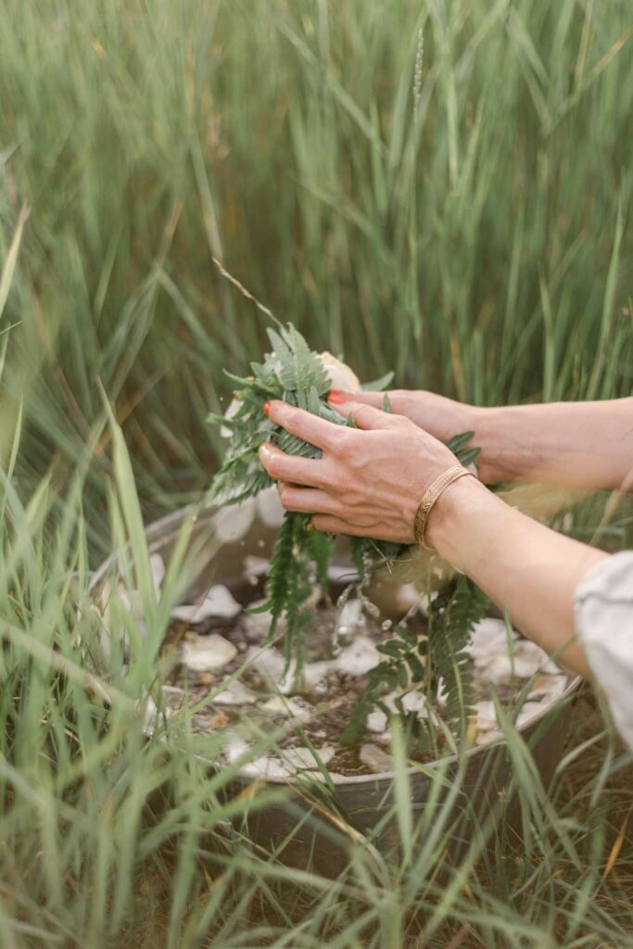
Prompt: The bundle of herbs width? Roughly is fine. Spell it out.
Response: Nine inches

Prompt: please estimate depth for the metal basin
Roughly is fine. Spell it out.
Response: Forty-five inches

Prompt: What does the gold bracelet measure lengthwise? Roughly is fine. Spell it out.
Response: Three inches

Prompt: When you look at this picture and think about how far things are from the camera, which would you say is nearer, the bundle of herbs or the gold bracelet?
Response: The gold bracelet

